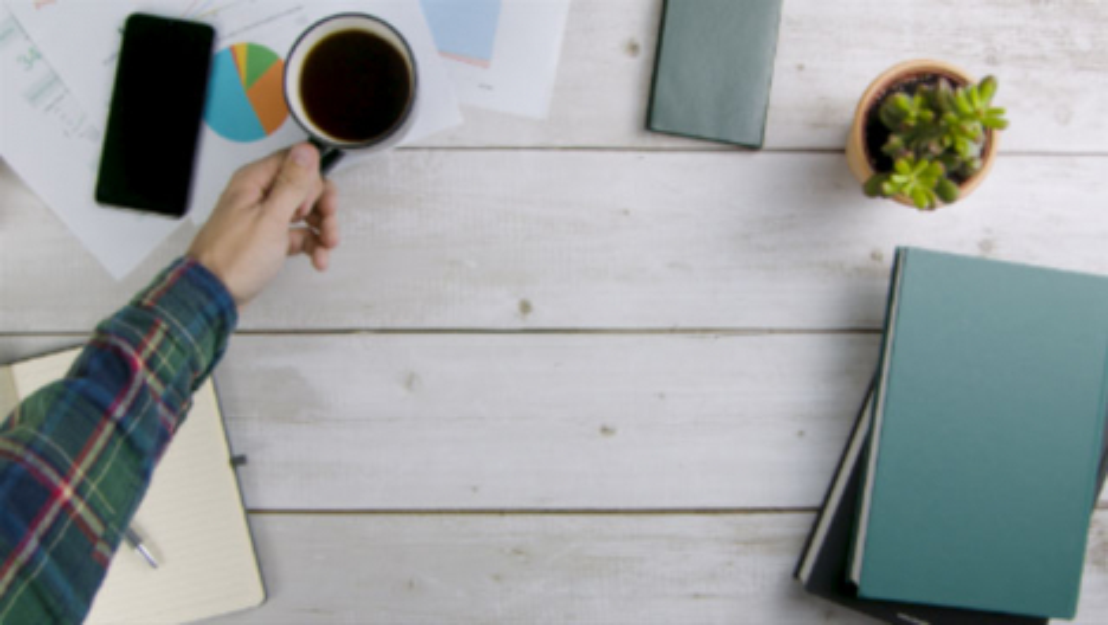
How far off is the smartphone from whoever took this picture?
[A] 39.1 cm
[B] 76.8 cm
[B] 76.8 cm
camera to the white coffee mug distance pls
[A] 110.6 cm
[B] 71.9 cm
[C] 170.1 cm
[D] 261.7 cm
[B] 71.9 cm
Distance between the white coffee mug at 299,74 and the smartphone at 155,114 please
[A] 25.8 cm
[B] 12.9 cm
[B] 12.9 cm
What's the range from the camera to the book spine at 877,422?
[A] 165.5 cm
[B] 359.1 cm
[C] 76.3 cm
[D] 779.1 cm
[C] 76.3 cm
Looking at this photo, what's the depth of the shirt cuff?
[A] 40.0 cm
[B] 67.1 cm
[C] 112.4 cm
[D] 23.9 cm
[B] 67.1 cm
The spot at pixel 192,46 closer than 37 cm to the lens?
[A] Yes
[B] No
[B] No
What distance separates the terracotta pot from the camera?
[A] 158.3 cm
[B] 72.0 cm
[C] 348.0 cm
[B] 72.0 cm
